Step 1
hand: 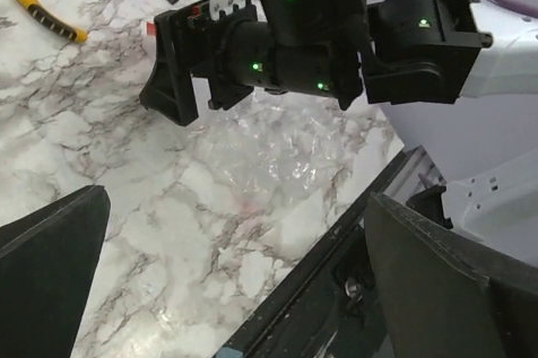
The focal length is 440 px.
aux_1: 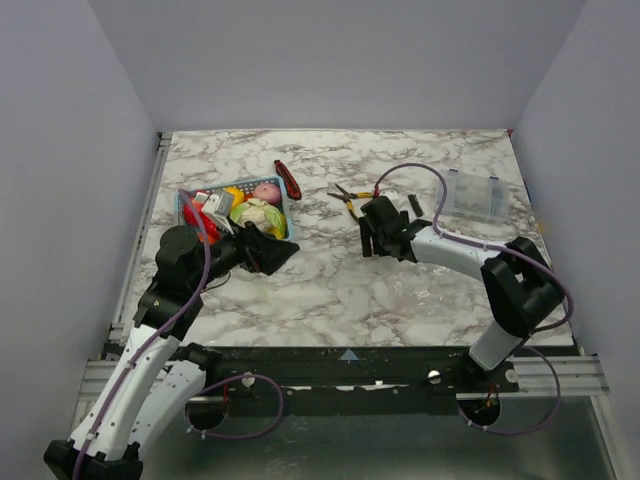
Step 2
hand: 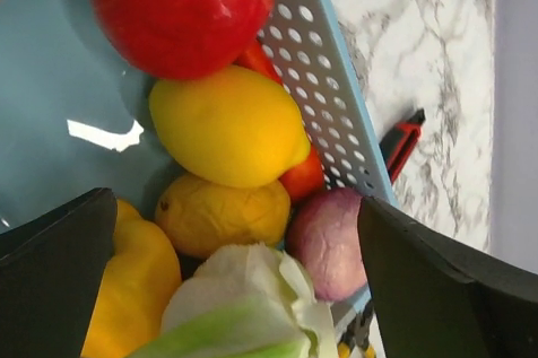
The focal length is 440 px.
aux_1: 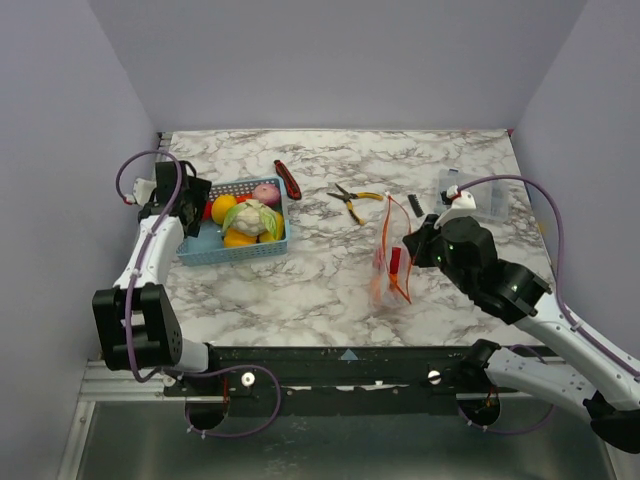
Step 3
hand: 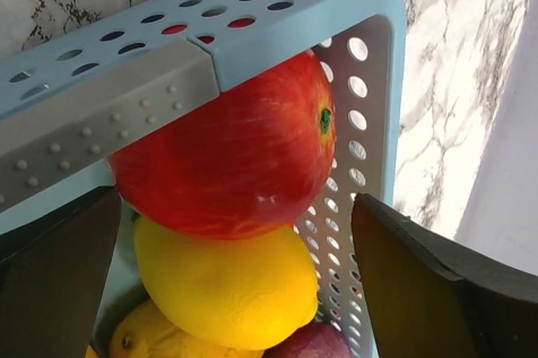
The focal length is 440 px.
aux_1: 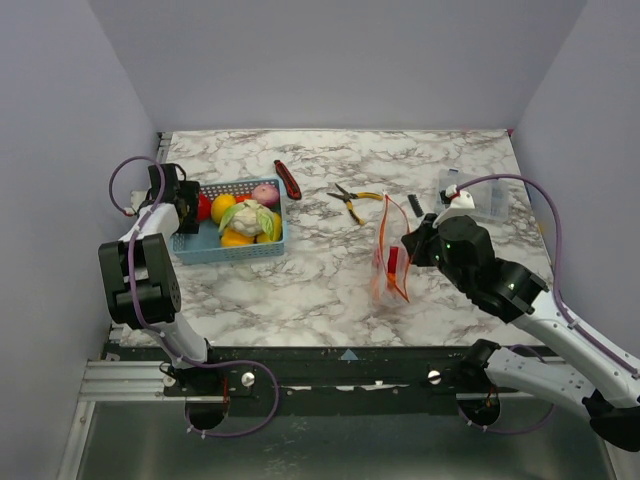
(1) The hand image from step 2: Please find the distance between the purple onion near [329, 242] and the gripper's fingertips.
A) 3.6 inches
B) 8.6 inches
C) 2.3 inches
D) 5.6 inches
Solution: D)
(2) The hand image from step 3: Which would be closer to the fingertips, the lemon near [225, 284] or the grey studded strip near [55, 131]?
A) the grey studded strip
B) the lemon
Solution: B)
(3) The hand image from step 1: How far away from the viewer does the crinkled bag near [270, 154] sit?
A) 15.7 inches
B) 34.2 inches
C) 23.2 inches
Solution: C)
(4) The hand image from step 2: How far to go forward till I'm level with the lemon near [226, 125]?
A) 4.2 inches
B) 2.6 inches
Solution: B)
